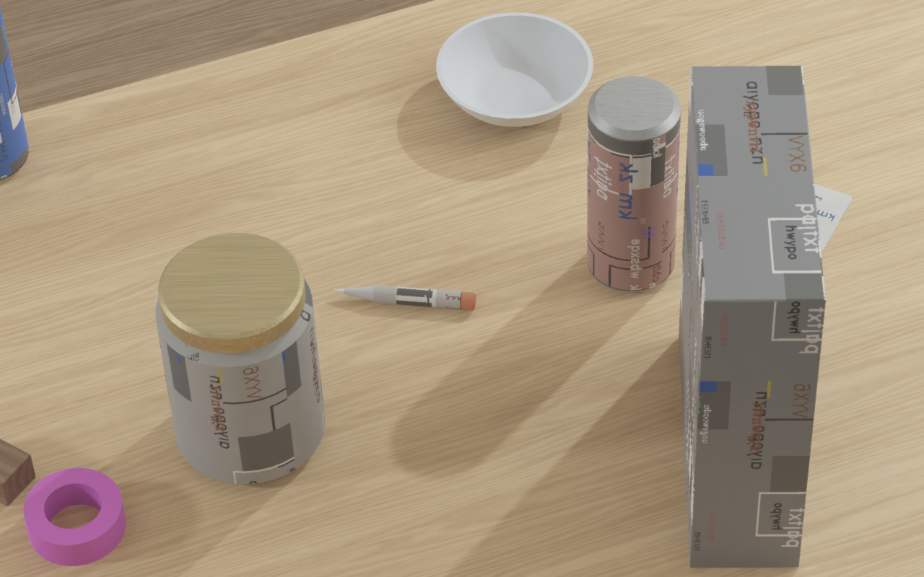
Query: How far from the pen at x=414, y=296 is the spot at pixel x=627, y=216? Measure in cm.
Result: 14 cm
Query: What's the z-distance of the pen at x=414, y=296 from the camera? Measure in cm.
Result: 161 cm
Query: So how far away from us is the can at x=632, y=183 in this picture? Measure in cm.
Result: 154 cm
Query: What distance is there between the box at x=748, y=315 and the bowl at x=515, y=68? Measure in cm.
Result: 46 cm
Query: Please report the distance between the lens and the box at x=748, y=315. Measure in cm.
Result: 132 cm
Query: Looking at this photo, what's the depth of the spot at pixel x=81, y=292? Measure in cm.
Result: 163 cm
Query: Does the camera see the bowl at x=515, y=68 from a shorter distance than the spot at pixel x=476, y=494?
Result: No
